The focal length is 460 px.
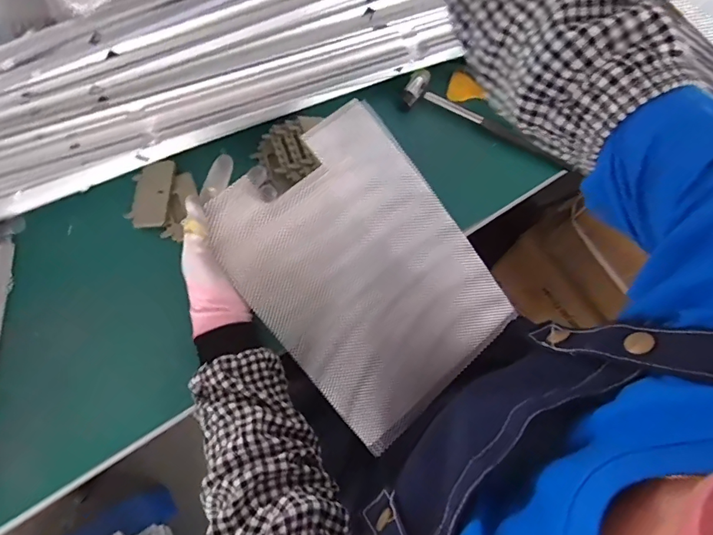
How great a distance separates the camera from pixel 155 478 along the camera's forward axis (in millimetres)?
1116

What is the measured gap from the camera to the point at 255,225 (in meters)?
0.501

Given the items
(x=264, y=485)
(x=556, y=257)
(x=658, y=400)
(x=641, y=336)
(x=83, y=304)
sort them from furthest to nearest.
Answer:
1. (x=556, y=257)
2. (x=83, y=304)
3. (x=264, y=485)
4. (x=641, y=336)
5. (x=658, y=400)

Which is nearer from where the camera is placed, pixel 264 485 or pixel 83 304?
pixel 264 485

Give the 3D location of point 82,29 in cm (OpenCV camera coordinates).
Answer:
(-31.4, -27.2, 52.2)

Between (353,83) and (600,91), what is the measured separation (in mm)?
364

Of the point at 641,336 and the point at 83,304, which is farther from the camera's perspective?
the point at 83,304

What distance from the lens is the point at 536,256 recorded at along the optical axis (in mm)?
859

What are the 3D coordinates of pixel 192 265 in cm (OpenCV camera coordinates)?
(-16.6, -0.2, 46.3)

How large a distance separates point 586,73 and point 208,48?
468 mm

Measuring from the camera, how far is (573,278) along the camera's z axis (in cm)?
81.8

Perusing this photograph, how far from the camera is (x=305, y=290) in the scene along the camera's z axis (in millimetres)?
520

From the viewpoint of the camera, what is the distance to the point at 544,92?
331 mm

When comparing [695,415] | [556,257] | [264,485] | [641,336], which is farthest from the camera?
[556,257]

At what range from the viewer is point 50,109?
1.664ft

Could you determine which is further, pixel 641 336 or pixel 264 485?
pixel 264 485

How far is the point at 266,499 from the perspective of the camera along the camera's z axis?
14.93 inches

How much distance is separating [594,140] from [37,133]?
1.773ft

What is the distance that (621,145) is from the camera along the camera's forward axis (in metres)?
0.294

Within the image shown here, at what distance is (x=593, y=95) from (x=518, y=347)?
421 mm

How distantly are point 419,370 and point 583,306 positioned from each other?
43.3 centimetres

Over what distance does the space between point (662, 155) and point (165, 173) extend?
51.4 centimetres

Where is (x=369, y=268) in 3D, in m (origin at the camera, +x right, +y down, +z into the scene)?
(0.016, 0.001, 0.544)
